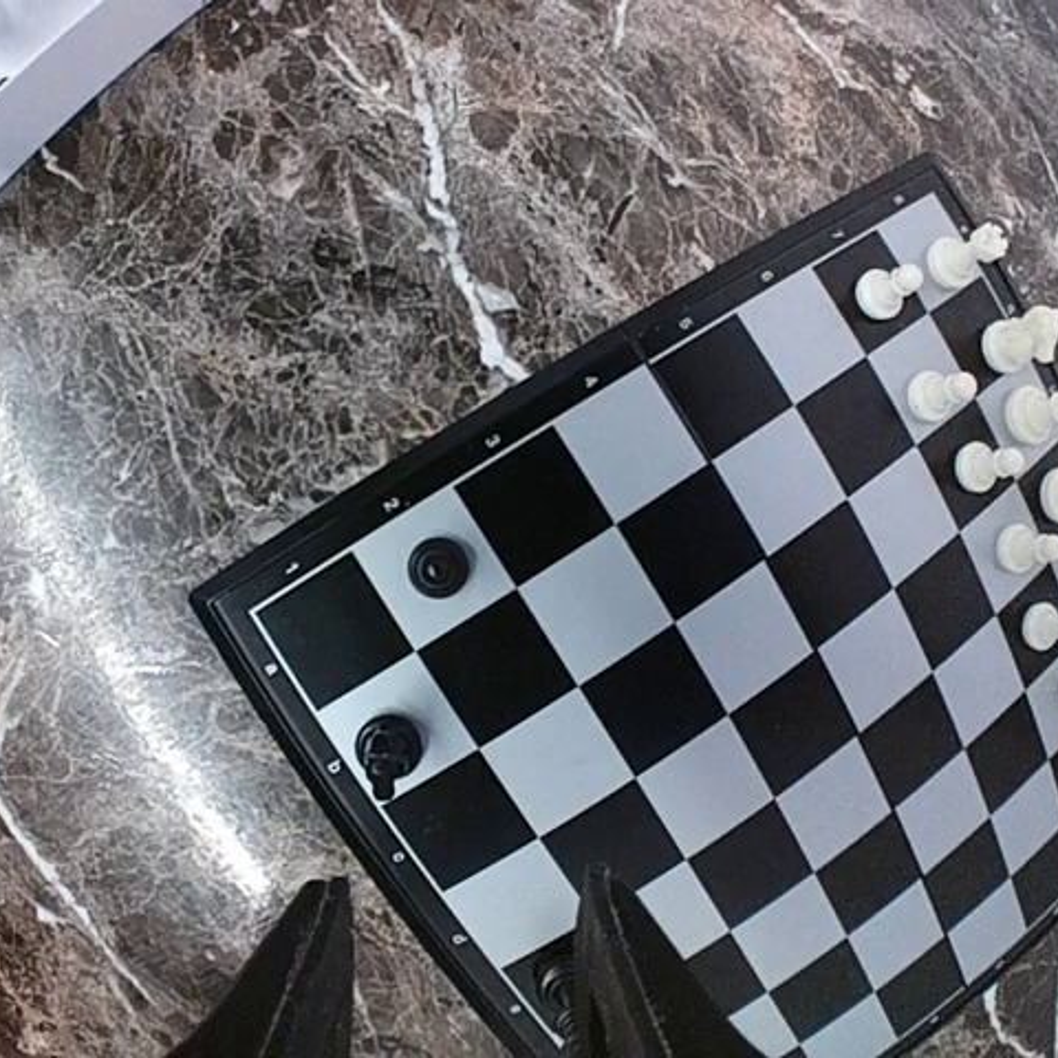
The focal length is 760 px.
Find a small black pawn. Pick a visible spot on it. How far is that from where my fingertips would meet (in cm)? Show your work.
Where the fingertips would meet: pixel (464, 914), depth ≈ 9.4 cm
Small black pawn: pixel (386, 743), depth ≈ 19.2 cm
Forward = object depth − fingertip depth = 19.2 − 9.4 = 9.8 cm
Right of the fingertips ≈ -2.0 cm
Down from the fingertips ≈ 0.4 cm
Total distance = √(forward² + right² + down²) = √(9.8² + (-2.0)² + 0.4²) = 10.0 cm
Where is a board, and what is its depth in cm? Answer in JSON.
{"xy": [730, 671], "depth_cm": 20.0}
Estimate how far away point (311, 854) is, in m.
0.213
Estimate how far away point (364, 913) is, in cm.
21.3
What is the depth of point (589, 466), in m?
0.200
